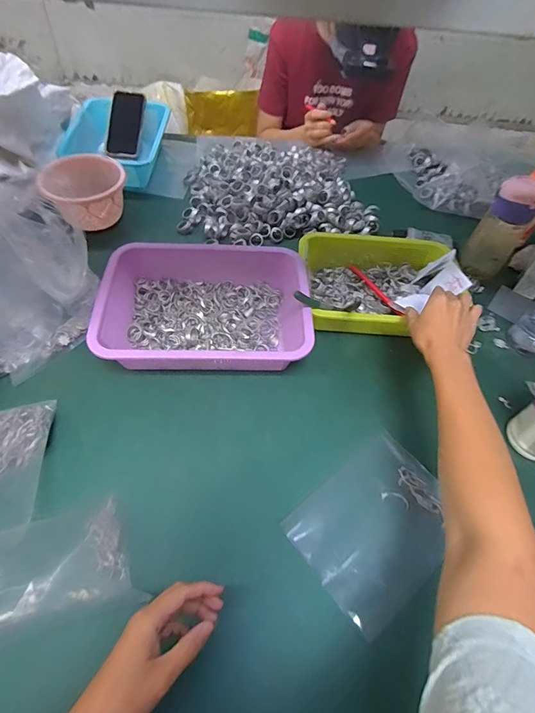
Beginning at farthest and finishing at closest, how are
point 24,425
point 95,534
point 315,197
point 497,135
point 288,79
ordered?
point 497,135
point 288,79
point 315,197
point 24,425
point 95,534

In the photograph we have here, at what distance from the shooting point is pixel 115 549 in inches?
16.79

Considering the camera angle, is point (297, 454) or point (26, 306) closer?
point (297, 454)

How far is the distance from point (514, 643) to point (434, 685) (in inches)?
2.16

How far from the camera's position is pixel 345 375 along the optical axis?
0.594 meters

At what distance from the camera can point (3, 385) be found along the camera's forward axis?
1.778 ft

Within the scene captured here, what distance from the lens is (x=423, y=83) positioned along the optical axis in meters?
1.706

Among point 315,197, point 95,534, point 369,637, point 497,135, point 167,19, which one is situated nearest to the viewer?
point 369,637

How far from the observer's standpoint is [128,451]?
19.74 inches

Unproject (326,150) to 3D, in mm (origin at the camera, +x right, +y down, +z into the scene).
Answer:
(145, -503, 945)

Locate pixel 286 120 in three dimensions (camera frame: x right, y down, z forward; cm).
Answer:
(5.4, -66.8, 109.5)

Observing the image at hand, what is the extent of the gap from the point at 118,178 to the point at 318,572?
2.345 ft

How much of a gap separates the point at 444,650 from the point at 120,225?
803mm

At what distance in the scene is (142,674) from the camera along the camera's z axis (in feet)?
0.968

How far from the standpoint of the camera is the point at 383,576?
433 millimetres

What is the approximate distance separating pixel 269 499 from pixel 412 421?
233 millimetres

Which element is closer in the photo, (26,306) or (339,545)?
(339,545)

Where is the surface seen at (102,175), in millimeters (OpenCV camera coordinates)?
(-300, -329, 701)

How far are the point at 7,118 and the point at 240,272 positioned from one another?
48.8cm

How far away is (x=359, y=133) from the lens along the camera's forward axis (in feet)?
3.073

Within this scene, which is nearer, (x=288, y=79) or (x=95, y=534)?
(x=95, y=534)

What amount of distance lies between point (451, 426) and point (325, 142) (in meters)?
0.815

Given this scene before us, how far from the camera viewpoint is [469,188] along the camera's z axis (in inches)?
34.00
